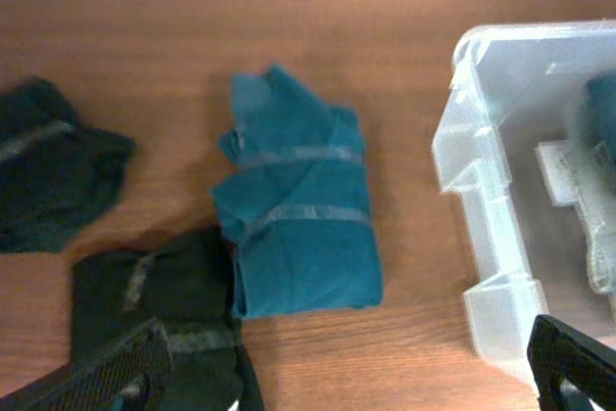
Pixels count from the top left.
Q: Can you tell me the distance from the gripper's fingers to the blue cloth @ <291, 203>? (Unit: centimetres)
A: 21.6 cm.
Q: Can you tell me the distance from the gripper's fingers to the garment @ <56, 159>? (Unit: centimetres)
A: 36.8 cm.
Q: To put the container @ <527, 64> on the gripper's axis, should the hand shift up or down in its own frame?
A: Up.
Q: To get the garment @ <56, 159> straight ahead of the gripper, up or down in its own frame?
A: Down.
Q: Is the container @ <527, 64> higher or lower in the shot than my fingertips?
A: Higher.
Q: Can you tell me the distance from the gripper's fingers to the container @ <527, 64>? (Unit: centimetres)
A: 31.1 cm.
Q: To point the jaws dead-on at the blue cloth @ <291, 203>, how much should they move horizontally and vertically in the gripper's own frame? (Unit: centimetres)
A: Left: 5.0 cm, down: 5.9 cm.
